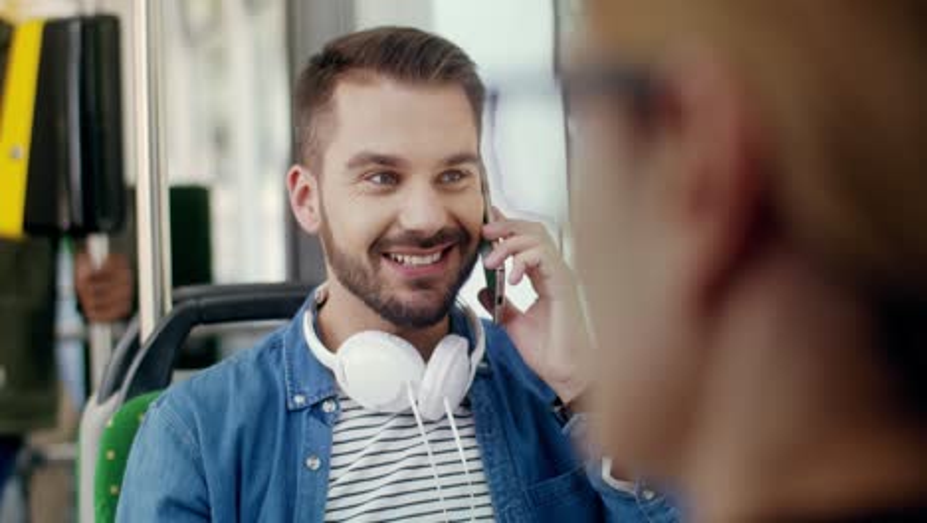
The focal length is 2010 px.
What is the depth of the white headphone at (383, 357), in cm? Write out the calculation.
Opposite edges: (305, 340), (486, 336)
Physical span across the line of sight ≈ 14.4 cm
Span in pixels = √((486 − 305)² + (340 − 336)²) = 181 px
Depth = focal length × physical span ÷ span in pixels = 2010 × 14.4 ÷ 181 = 159.9 cm
